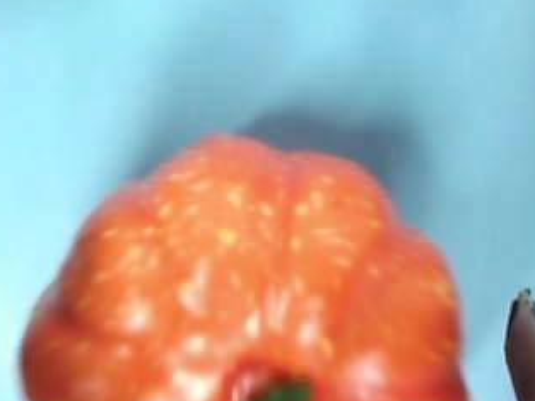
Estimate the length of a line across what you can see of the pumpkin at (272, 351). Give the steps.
Physical size ≈ 7.2 cm
Opposite edges: (23, 376), (458, 333)
Size in the image = √((458 − 23)² + (376 − 333)²) = 437 px
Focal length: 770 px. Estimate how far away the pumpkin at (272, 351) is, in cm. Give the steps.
Depth = focal length × physical size / size in the image = 770 × 7.2 / 437 = 12.7 cm
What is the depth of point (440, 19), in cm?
17.3
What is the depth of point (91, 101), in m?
0.177
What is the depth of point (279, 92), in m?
0.177
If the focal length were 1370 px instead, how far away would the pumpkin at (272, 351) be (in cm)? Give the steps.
Depth = focal length × physical size / size in the image = 1370 × 7.2 / 437 = 22.6 cm
